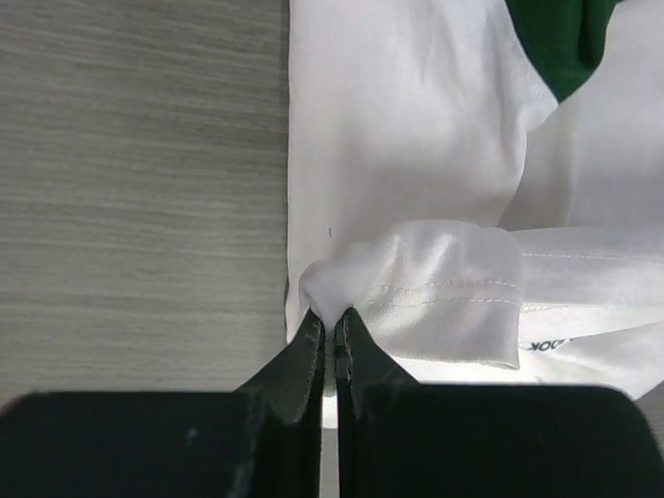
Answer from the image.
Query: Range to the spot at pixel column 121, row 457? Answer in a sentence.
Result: Its depth is about 1.2 in.
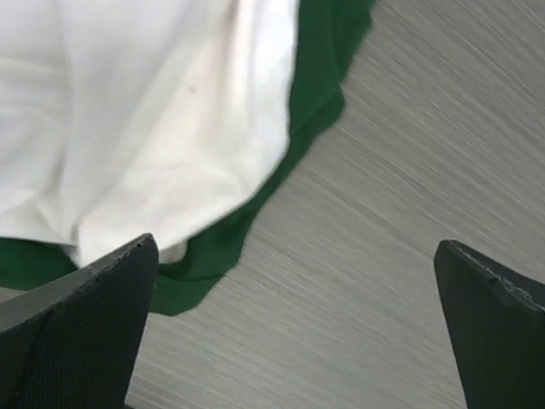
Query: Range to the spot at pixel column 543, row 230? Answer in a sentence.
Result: Its depth is about 17.5 in.
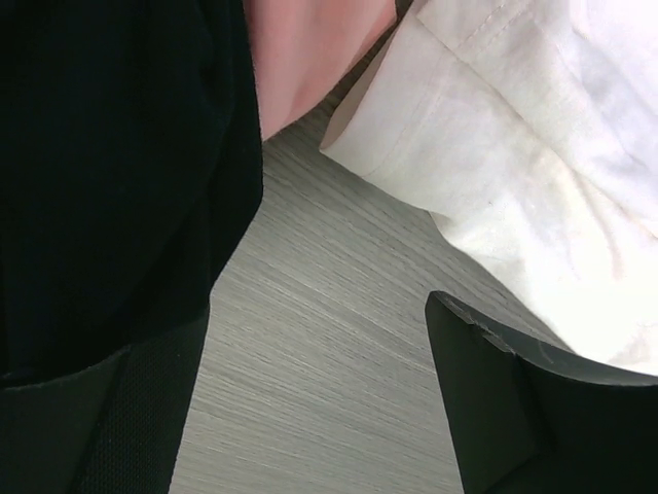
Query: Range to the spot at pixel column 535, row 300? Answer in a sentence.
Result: Its depth is about 8.9 in.
